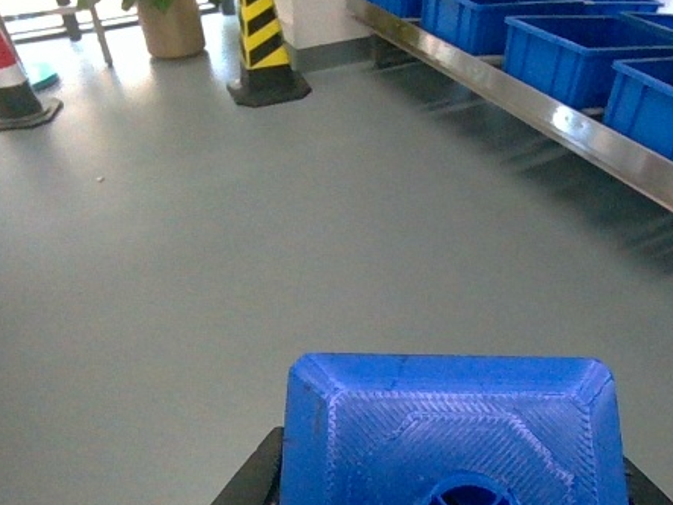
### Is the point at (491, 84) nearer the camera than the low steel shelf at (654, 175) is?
No

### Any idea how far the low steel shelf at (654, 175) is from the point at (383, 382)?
Approx. 159.6 cm

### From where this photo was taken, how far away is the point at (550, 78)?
Approx. 176.1 cm

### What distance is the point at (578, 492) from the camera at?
Approx. 6.6 cm

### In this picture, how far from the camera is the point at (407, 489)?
Approx. 6.7 cm

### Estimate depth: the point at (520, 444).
Approx. 6.8 cm

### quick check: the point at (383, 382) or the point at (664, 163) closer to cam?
The point at (383, 382)

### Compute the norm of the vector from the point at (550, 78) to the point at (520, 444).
Approx. 187.1 cm

